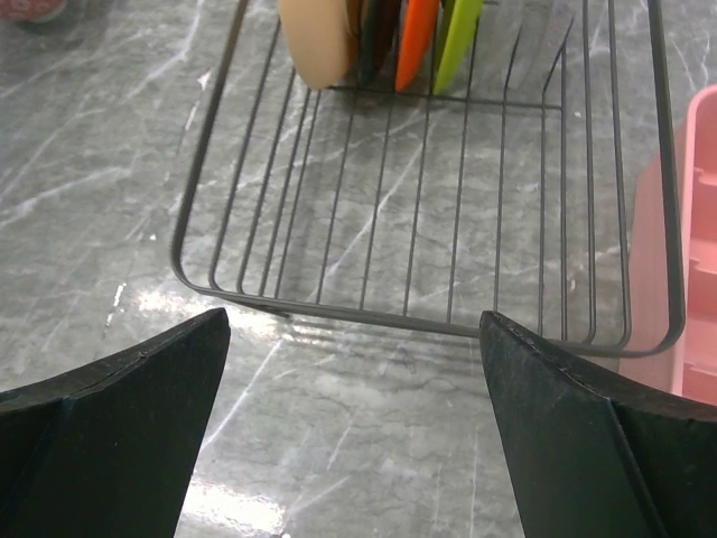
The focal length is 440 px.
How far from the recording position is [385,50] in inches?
13.03

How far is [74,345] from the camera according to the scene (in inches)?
12.99

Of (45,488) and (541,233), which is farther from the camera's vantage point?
(541,233)

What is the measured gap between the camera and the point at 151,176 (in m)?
0.38

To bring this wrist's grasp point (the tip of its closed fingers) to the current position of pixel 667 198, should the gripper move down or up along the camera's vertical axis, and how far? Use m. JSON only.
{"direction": "up", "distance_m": 0.058}

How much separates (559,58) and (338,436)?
369 mm

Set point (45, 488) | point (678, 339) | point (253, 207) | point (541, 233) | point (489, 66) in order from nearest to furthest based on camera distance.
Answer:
point (45, 488) < point (678, 339) < point (541, 233) < point (253, 207) < point (489, 66)

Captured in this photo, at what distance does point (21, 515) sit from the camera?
66 millimetres

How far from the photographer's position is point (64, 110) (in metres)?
0.41

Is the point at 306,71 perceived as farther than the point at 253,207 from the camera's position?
No

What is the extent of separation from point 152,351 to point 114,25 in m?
0.47

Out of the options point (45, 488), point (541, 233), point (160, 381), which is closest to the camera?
point (45, 488)

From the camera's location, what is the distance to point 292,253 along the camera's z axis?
0.34 m

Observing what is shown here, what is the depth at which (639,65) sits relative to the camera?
1.260ft

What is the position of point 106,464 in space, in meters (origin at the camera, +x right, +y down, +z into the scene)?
(-0.049, 0.037, 0.082)

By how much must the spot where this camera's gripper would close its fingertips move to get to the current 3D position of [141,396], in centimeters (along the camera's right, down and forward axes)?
(-4.3, 1.0, -5.5)

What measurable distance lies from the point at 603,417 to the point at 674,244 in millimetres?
209

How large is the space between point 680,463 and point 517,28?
43.9 centimetres

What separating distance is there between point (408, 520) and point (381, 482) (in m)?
0.03

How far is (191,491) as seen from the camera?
292mm

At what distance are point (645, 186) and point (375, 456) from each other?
0.28 meters

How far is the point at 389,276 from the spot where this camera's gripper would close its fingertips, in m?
0.19

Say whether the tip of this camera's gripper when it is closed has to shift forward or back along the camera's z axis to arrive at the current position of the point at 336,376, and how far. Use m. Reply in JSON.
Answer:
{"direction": "forward", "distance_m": 0.162}

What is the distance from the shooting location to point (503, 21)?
1.341ft

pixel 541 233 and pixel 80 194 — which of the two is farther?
pixel 80 194

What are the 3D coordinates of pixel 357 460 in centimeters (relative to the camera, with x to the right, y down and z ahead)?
(-0.6, 12.9, 29.2)

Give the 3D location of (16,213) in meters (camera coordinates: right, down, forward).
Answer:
(-0.299, -0.045, 0.371)
